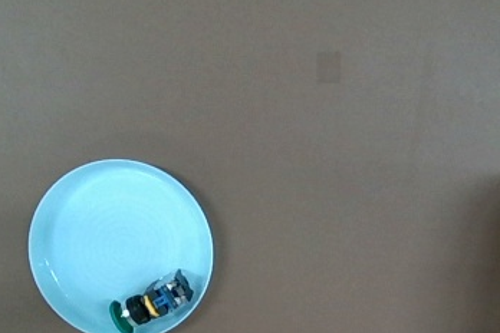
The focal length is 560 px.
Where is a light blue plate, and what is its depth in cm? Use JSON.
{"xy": [117, 224], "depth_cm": 56.6}
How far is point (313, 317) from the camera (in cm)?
58.2
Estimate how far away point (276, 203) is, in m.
0.561
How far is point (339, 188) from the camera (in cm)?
55.7
